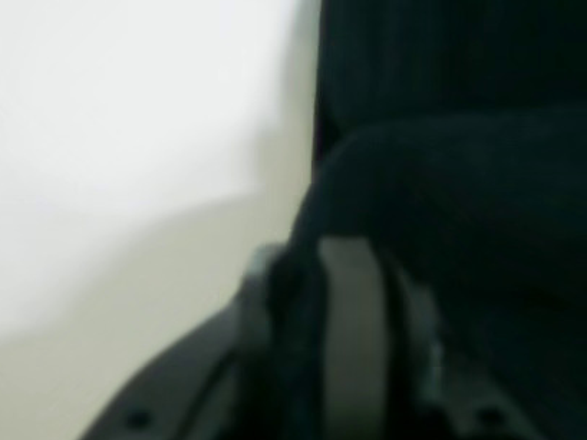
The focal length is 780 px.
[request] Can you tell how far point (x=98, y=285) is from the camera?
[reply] Looks like 7.6 in.
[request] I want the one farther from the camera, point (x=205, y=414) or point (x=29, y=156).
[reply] Point (x=29, y=156) is more distant.
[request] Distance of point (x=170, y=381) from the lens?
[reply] Point (x=170, y=381) sits about 3.6 in away.
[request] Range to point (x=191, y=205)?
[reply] Roughly 7.3 in.
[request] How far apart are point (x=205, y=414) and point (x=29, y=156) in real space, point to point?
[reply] Estimated: 5.2 in.
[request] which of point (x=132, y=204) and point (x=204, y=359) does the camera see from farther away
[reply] I think point (x=132, y=204).
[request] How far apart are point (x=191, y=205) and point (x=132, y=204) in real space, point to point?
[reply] Straight line: 0.6 in.
